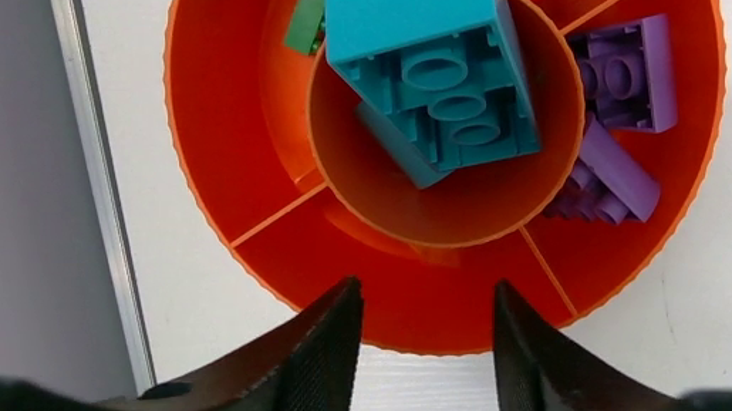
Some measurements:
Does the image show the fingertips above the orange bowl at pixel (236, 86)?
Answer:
No
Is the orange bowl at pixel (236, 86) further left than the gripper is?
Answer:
Yes
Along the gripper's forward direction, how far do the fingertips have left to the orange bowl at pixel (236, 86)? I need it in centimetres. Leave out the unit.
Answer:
6.1
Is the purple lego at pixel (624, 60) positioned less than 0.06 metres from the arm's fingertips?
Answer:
No
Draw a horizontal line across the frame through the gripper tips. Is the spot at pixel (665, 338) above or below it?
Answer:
Below
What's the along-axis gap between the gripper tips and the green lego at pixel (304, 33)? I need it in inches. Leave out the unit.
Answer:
3.4
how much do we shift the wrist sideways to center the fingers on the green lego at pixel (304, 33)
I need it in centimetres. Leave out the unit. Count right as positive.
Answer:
-4.4
